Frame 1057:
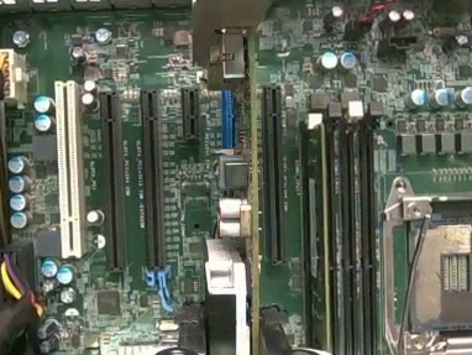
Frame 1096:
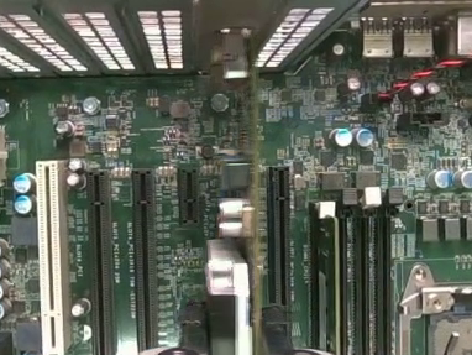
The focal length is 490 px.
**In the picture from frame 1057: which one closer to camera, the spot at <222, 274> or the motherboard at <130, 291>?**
spot at <222, 274>

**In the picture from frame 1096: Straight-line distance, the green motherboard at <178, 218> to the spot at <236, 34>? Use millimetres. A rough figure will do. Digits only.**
103

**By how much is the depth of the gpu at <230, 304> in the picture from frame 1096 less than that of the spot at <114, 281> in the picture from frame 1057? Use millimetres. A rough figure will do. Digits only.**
114

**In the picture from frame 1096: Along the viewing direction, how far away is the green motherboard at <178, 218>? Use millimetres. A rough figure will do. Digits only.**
222

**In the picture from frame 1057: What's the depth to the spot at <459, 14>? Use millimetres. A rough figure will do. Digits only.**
262

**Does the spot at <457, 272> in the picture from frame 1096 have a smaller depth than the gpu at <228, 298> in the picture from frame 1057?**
no

